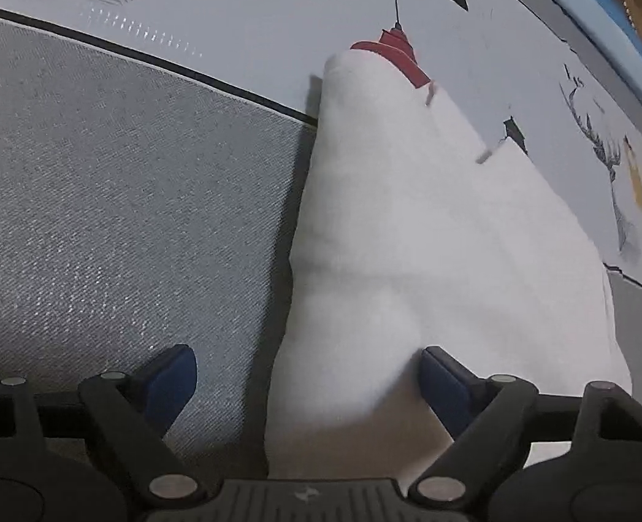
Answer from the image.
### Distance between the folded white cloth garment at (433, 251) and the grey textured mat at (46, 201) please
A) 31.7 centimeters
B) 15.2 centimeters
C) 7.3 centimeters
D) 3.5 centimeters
B)

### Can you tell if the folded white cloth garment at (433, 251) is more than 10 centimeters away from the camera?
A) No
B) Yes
B)

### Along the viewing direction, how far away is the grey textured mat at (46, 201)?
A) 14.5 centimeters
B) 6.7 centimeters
A)

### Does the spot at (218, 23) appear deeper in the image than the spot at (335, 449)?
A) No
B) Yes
B)

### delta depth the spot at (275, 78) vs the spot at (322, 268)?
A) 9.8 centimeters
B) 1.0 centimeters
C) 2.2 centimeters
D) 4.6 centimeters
D)

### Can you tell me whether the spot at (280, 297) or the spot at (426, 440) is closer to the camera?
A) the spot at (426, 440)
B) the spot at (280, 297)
A)

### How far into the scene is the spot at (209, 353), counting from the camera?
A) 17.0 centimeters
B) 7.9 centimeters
A)

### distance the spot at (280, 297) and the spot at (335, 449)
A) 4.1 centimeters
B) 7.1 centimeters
B)

